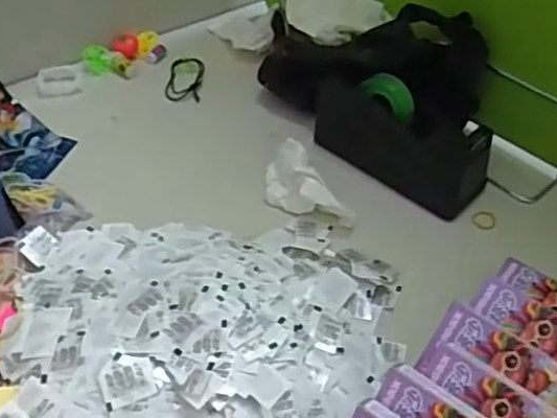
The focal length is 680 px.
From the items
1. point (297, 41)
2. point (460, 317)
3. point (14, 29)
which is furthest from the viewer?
point (14, 29)

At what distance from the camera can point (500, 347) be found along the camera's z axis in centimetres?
41.8

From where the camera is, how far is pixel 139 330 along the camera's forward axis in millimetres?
436

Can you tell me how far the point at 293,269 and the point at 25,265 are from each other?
7.68 inches

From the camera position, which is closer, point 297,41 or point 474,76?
point 474,76

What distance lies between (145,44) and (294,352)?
1.342 feet

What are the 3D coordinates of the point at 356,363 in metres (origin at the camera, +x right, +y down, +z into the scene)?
(0.053, 0.104, 0.460)

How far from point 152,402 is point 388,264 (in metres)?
0.209

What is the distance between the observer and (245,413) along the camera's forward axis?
41.0cm

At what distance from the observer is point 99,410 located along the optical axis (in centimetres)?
41.0

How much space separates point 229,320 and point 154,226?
0.488 ft

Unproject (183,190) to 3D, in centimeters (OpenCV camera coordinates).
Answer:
(-8.1, -1.6, 58.8)

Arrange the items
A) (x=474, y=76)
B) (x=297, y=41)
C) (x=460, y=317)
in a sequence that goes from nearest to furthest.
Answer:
(x=460, y=317) < (x=474, y=76) < (x=297, y=41)

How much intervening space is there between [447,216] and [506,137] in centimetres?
10.2

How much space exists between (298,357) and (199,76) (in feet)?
1.143

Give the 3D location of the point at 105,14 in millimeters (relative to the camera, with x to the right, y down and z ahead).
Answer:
(-202, -227, 803)

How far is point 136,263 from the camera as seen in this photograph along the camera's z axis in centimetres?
49.5

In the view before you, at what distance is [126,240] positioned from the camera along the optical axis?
20.36 inches

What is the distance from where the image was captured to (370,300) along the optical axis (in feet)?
1.639

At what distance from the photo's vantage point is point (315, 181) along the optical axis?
1.762 feet

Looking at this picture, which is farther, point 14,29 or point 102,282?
point 14,29

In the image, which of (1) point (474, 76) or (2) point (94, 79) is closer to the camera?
(1) point (474, 76)

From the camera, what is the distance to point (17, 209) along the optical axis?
0.540 meters
